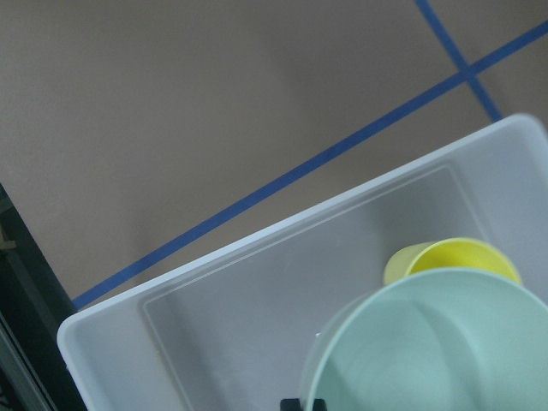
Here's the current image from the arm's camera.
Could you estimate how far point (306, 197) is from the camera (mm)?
roughly 340 mm
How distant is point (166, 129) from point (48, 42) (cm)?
roughly 13.1 cm
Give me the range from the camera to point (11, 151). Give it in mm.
roughly 344 mm
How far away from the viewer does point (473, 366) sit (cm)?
roughly 20.8 cm
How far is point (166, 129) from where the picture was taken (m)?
roughly 0.344 m
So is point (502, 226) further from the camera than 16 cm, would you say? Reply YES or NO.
YES
